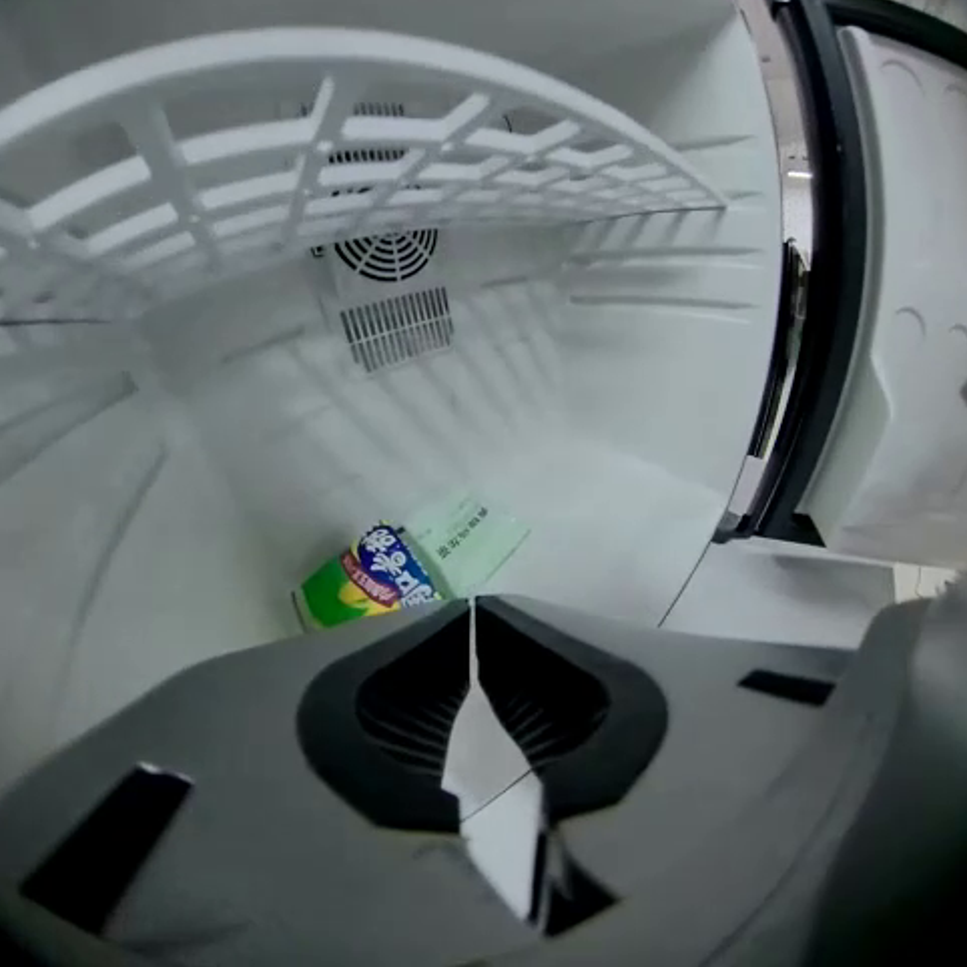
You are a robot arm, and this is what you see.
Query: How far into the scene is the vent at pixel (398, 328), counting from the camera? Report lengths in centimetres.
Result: I'd say 19.5 centimetres.
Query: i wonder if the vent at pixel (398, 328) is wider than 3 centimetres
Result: Yep
